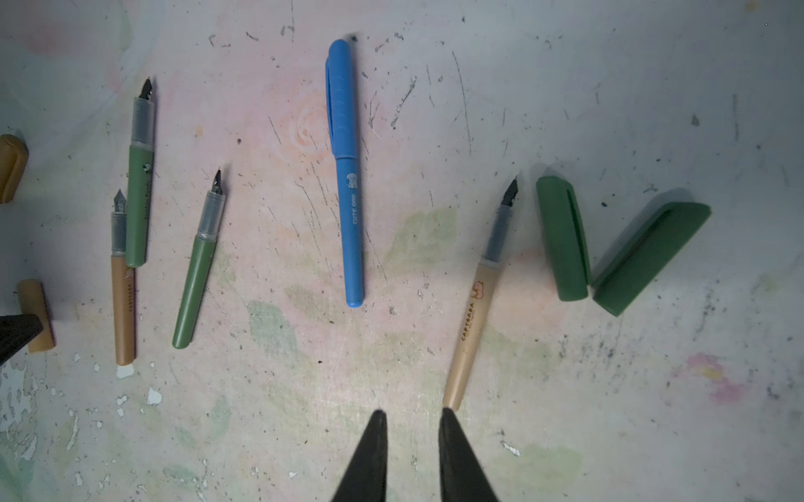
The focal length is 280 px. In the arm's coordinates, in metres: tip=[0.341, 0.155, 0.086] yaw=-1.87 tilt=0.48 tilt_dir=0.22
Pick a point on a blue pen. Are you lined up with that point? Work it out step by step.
Blue pen: pixel (341, 112)
Where the gripper would land: (438, 345)
Error right in the picture ≈ -0.053 m
Error up in the picture ≈ 0.123 m
Picture right, in the arm's axes = (cos(yaw), sin(yaw)) = (cos(-1.87), sin(-1.87)) = (-0.295, -0.956)
Picture up, in the arm's axes = (-sin(yaw), cos(yaw)) = (0.956, -0.295)
Move = error right × picture right + error up × picture up = -0.053 × (-0.295, -0.956) + 0.123 × (0.956, -0.295) = (0.133, 0.014) m
Goal = tip + move = (0.341, 0.155) + (0.133, 0.014) = (0.474, 0.169) m
Distance to move = √(0.133² + 0.014²) = 0.134 m
Lined up (within 0.02 m)? 0.134 ≥ 0.02, so no
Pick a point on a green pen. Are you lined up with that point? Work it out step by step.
Green pen: pixel (204, 243)
Where the gripper would land: (438, 345)
Error right in the picture ≈ -0.155 m
Error up in the picture ≈ 0.055 m
Picture right, in the arm's axes = (cos(yaw), sin(yaw)) = (cos(-1.87), sin(-1.87)) = (-0.295, -0.956)
Picture up, in the arm's axes = (-sin(yaw), cos(yaw)) = (0.956, -0.295)
Move = error right × picture right + error up × picture up = -0.155 × (-0.295, -0.956) + 0.055 × (0.956, -0.295) = (0.098, 0.132) m
Goal = tip + move = (0.341, 0.155) + (0.098, 0.132) = (0.439, 0.287) m
Distance to move = √(0.098² + 0.132²) = 0.164 m
Lined up (within 0.02 m)? 0.164 ≥ 0.02, so no
